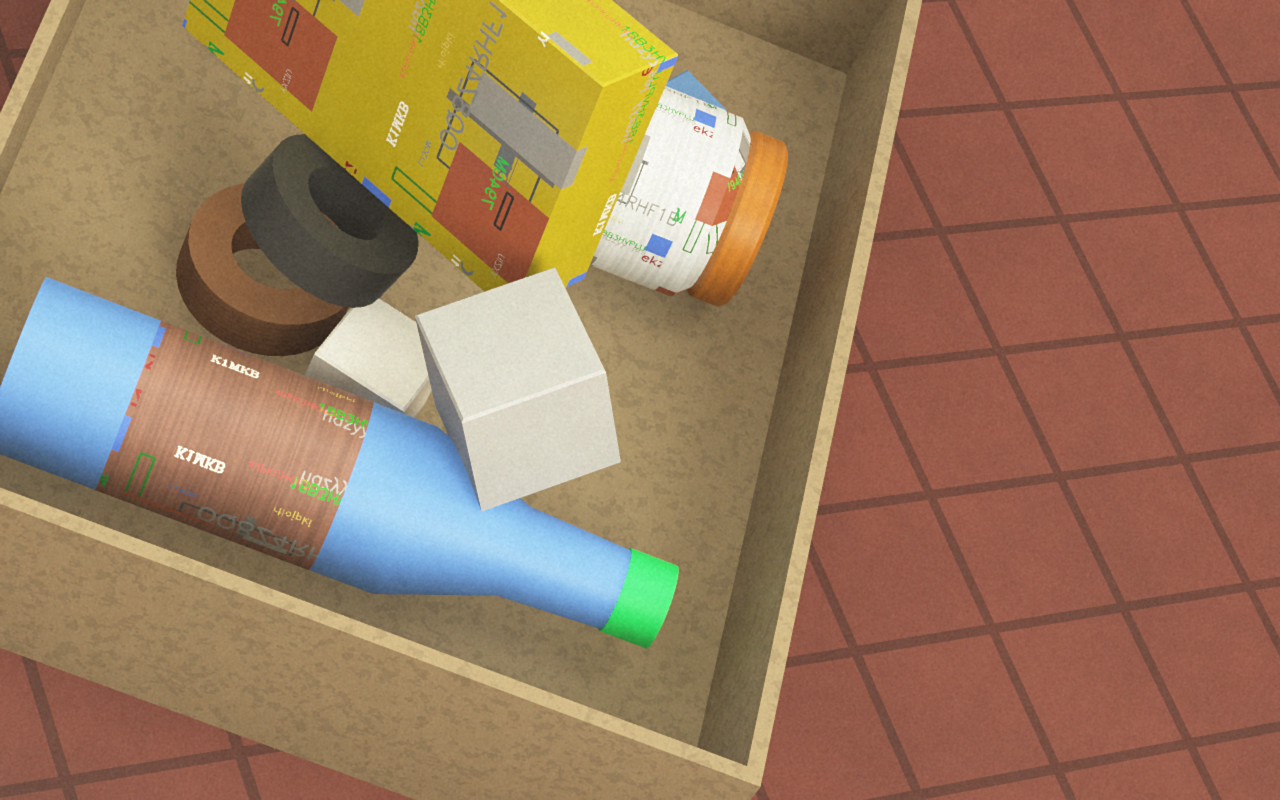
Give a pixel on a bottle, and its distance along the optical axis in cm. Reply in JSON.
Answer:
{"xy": [295, 469], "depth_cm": 111.1}

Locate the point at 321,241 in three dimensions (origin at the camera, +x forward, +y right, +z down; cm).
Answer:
(115.2, -10.7, -5.3)

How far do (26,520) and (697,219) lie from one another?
0.296m

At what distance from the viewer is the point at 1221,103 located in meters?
1.458

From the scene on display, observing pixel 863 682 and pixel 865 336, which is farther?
pixel 865 336

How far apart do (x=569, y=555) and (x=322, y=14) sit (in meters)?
0.202

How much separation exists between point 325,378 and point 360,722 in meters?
0.135

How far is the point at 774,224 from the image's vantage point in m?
1.323

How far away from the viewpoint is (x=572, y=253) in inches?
45.56

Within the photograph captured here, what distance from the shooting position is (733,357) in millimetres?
1277

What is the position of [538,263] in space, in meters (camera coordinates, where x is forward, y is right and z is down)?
(1.142, -0.034, -0.045)

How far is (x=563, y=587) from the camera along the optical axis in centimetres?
114.1

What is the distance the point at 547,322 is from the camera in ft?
3.655

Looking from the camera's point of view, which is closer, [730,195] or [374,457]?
[374,457]

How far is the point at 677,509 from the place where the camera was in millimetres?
1226

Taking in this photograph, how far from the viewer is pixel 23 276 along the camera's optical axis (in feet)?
3.894

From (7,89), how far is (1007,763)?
43.2cm

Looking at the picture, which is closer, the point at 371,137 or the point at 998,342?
the point at 371,137
